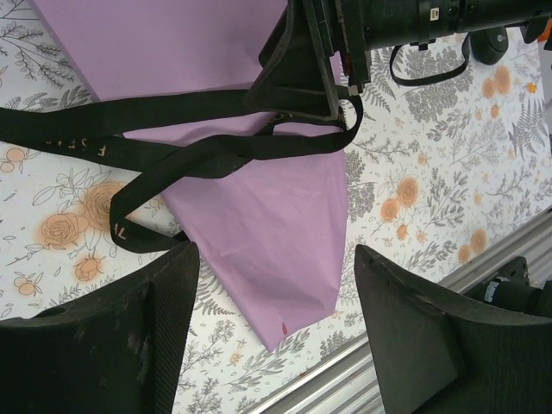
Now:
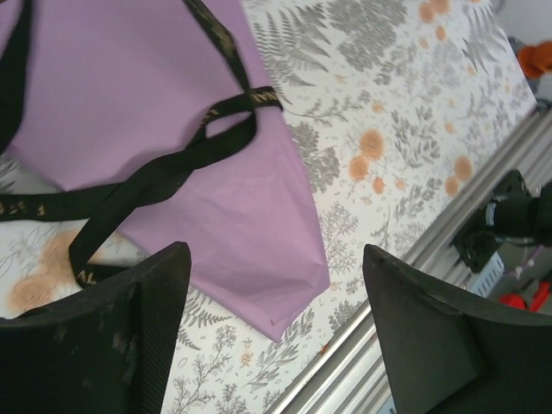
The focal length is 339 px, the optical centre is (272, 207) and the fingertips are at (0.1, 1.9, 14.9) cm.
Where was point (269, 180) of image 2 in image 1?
[315, 196]
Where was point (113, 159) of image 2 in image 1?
[184, 123]
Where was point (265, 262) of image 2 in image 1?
[289, 272]
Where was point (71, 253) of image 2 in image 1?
[113, 202]
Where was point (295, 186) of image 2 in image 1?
[335, 209]
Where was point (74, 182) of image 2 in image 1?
[142, 134]
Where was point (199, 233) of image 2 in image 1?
[239, 224]
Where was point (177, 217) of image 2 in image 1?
[222, 202]
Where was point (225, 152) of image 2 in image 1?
[285, 153]
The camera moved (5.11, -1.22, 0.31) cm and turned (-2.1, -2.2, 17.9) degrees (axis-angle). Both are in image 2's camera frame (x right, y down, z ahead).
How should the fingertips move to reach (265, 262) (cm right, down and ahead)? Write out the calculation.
Match in image 1: (289, 272)
Lens distortion: small
Without the rotation = (289, 272) rotated by (2.1, 2.2, -17.9) degrees = (319, 249)
Disparity in x = 319 - 265 = 54 px
Pixels from centre = 319 - 272 = 47 px
Depth = (focal length × move right - pixels from centre × move ahead) / disparity = (339 × 5.11 - 47 × 0.31) / 54 = (1732.29 - 14.57) / 54 = 1717.72 / 54 = 31.8 cm
Right of the camera = (x - centre x) × depth / focal length = (265 - 272) × 31.8 / 339 = -0.7 cm
Down from the camera = (y - centre y) × depth / focal length = (262 - 207) × 31.8 / 339 = 5.2 cm
From the fingertips = (right, down, depth) - fingertips = (-0.7, 5.2, 31.8) - (0.1, 1.9, 14.9) = (-0.8, 3.3, 16.9) cm
Would closing now pinch that exact spot? no
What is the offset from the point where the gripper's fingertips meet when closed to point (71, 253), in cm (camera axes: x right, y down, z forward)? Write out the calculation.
Match in image 1: (113, 202)
Lens distortion: small
Without the rotation = (113, 202) rotated by (2.1, 2.2, -17.9) degrees = (133, 236)
Disparity in x = 133 - 71 = 62 px
Pixels from centre = 133 - 272 = -139 px
Depth = (focal length × move right - pixels from centre × move ahead) / disparity = (339 × 5.11 - (-139) × 0.31) / 62 = (1732.29 - (-43.09)) / 62 = 1775.38 / 62 = 28.6 cm
Right of the camera ≈ -17.2 cm
Down from the camera ≈ 3.9 cm
From the fingertips = (right, down, depth) - fingertips = (-17.2, 3.9, 28.6) - (0.1, 1.9, 14.9) = (-17.3, 2.0, 13.7) cm
Would closing now pinch that exact spot? no
